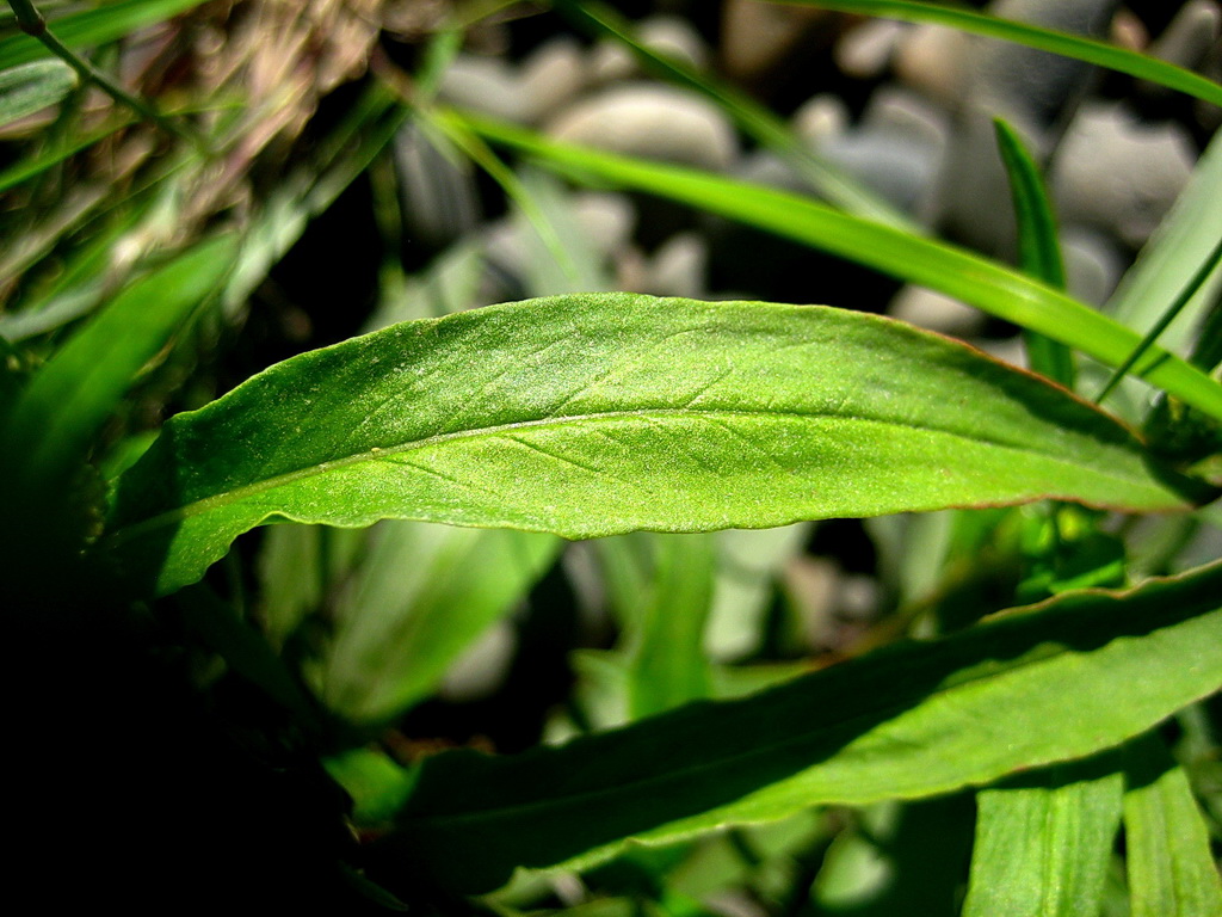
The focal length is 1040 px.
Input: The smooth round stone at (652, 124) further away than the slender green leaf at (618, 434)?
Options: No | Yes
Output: Yes
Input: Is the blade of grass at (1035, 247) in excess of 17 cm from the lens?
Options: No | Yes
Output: No
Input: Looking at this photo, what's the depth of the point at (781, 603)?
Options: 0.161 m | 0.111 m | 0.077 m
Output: 0.161 m
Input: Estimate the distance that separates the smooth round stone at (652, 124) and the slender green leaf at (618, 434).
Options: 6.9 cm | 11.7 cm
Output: 11.7 cm
